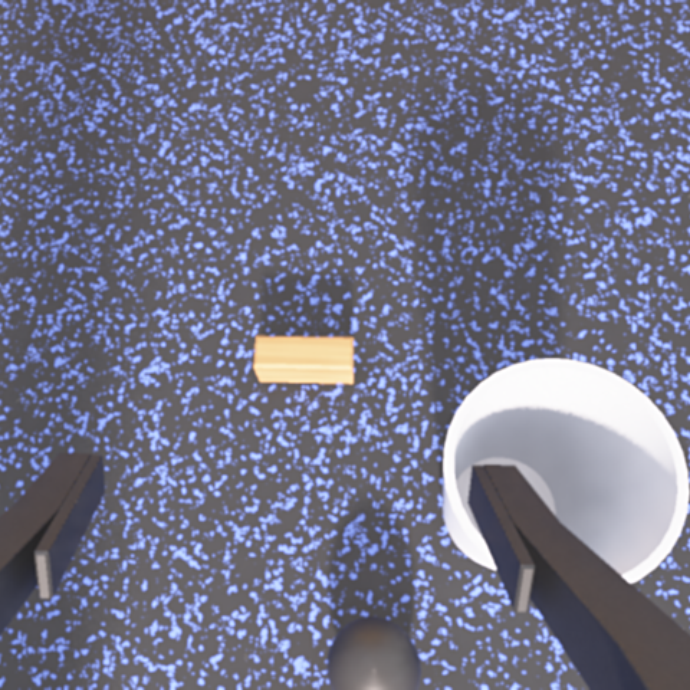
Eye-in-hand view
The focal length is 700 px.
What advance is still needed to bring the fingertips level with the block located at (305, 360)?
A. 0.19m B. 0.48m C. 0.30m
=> A
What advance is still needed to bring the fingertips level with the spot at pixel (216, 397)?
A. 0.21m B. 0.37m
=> A
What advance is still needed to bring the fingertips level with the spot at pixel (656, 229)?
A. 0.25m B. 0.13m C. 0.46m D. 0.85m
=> A
